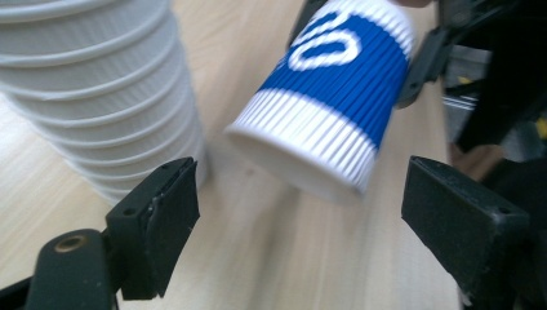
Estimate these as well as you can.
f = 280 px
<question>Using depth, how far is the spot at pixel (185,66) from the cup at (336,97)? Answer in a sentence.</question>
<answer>Taking depth into account, the spot at pixel (185,66) and the cup at (336,97) are 0.079 m apart.</answer>
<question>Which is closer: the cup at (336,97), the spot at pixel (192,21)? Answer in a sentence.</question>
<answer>In this photo, of the cup at (336,97) and the spot at pixel (192,21), the one closer to the camera is the cup at (336,97).</answer>
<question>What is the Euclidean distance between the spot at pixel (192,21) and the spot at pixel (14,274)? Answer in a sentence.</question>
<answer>A string stretched from the spot at pixel (192,21) to the spot at pixel (14,274) would measure 0.284 m.</answer>
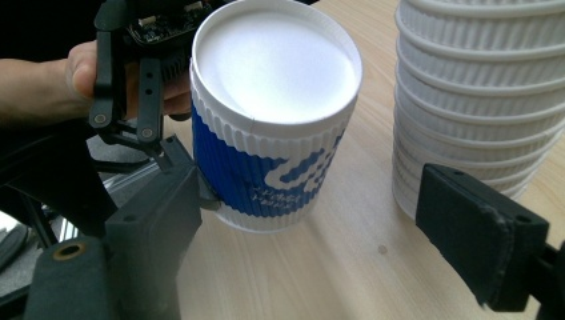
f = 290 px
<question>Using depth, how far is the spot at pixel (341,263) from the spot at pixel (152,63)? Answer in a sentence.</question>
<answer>Taking depth into account, the spot at pixel (341,263) and the spot at pixel (152,63) are 0.173 m apart.</answer>
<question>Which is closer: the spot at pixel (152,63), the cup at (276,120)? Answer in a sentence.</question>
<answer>In this photo, of the spot at pixel (152,63) and the cup at (276,120), the one closer to the camera is the cup at (276,120).</answer>
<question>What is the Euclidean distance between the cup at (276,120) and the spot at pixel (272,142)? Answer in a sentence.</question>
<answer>A string stretched from the cup at (276,120) to the spot at pixel (272,142) would measure 0.008 m.</answer>
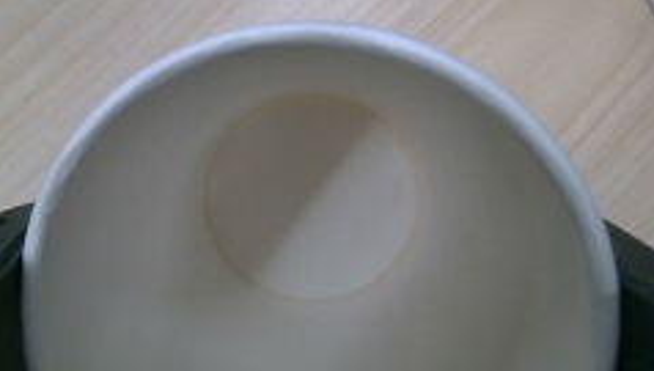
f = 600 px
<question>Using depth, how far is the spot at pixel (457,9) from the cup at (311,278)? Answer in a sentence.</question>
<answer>Taking depth into account, the spot at pixel (457,9) and the cup at (311,278) are 0.102 m apart.</answer>
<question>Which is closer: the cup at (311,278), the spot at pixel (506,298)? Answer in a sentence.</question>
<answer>In this photo, of the cup at (311,278) and the spot at pixel (506,298), the one closer to the camera is the spot at pixel (506,298).</answer>
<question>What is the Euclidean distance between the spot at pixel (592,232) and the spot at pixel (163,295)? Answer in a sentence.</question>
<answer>A string stretched from the spot at pixel (592,232) to the spot at pixel (163,295) would measure 0.063 m.</answer>
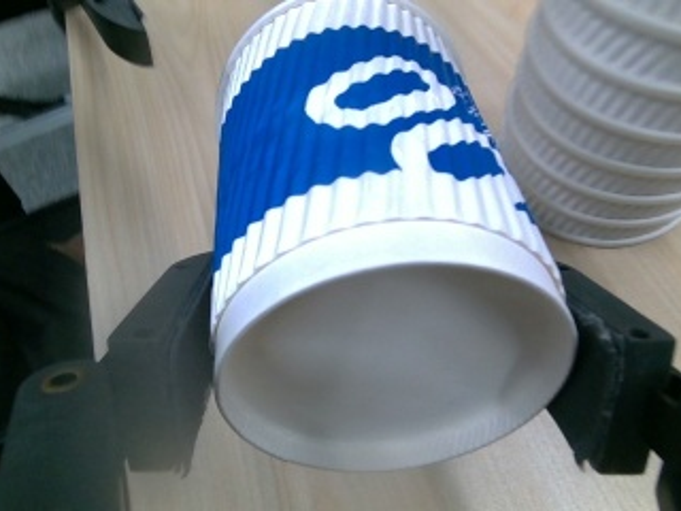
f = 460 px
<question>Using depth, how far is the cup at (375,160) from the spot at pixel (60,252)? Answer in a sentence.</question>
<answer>Taking depth into account, the cup at (375,160) and the spot at pixel (60,252) are 0.320 m apart.</answer>
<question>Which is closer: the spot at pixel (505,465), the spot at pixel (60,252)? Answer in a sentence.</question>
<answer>In this photo, of the spot at pixel (505,465) and the spot at pixel (60,252), the one closer to the camera is the spot at pixel (505,465).</answer>
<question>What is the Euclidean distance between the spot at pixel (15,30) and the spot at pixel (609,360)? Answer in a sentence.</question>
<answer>A string stretched from the spot at pixel (15,30) to the spot at pixel (609,360) would measure 1.707 m.</answer>
